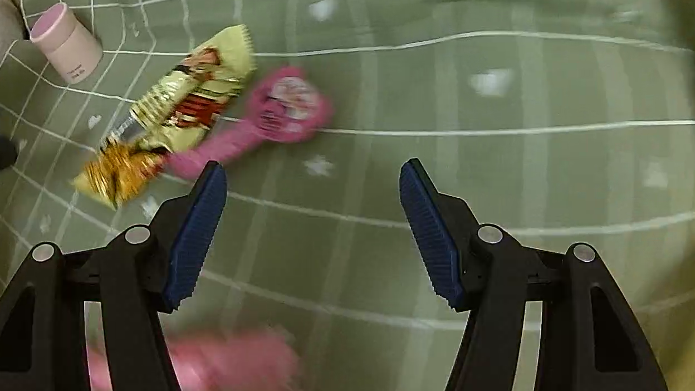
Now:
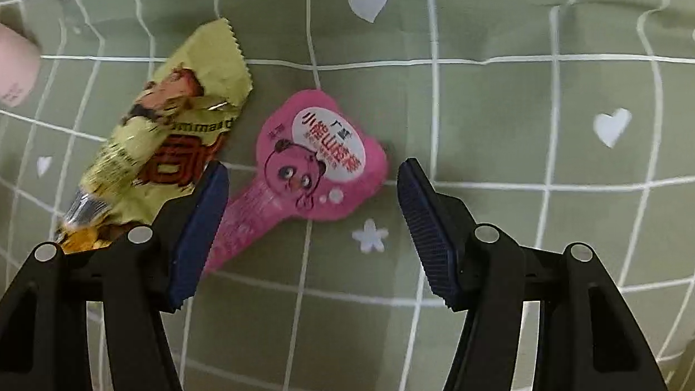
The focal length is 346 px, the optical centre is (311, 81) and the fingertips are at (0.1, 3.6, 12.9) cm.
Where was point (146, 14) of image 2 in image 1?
[190, 21]
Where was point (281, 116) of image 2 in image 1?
[268, 83]
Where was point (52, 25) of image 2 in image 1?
[115, 28]
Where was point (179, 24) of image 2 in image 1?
[211, 29]
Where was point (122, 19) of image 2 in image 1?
[172, 25]
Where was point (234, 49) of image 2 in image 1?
[245, 43]
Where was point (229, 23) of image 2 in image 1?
[245, 27]
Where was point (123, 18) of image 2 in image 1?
[173, 23]
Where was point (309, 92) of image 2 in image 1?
[288, 71]
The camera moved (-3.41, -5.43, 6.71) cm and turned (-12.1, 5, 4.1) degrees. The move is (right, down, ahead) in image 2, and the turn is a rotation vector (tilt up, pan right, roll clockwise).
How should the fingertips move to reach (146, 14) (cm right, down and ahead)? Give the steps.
Match in image 1: (190, 21)
Lens distortion: large, but it mostly cancels out here
With the camera's turn undone = (190, 21) rotated by (12.1, -5, -4.1) degrees = (139, -51)
Parallax in y = -51 - 14 = -65 px
Pixels from centre = -51 - 81 = -132 px
Depth = (focal length * move down - pixels from centre * move ahead) / parallax = (346 * (-5.43) - (-132) * 6.71) / (-65) = (-1878.78 - (-885.72)) / (-65) = -993.06 / (-65) = 15.3 cm
Right of the camera: about -8.1 cm
Down from the camera: about -3.3 cm
From the fingertips = (right, down, depth) - fingertips = (-8.1, -3.3, 15.3) - (0.1, 3.6, 12.9) = (-8.2, -6.9, 2.4) cm
Between the fingers? no
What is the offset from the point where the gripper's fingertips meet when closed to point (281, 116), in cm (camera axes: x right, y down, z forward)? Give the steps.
Match in image 1: (268, 83)
Lens distortion: small
With the camera's turn undone = (268, 83) rotated by (12.1, -5, -4.1) degrees = (233, 13)
Parallax in y = 13 - 116 = -103 px
Pixels from centre = 13 - 81 = -68 px
Depth = (focal length * move down - pixels from centre * move ahead) / parallax = (346 * (-5.43) - (-68) * 6.71) / (-103) = (-1878.78 - (-456.28)) / (-103) = -1422.5 / (-103) = 13.8 cm
Right of the camera = (x - centre x) * depth / focal length = (281 - 311) * 13.8 / 346 = -1.2 cm
Down from the camera = (y - centre y) * depth / focal length = (116 - 81) * 13.8 / 346 = 1.4 cm
From the fingertips = (right, down, depth) - fingertips = (-1.2, 1.4, 13.8) - (0.1, 3.6, 12.9) = (-1.3, -2.2, 0.9) cm
Between the fingers? no
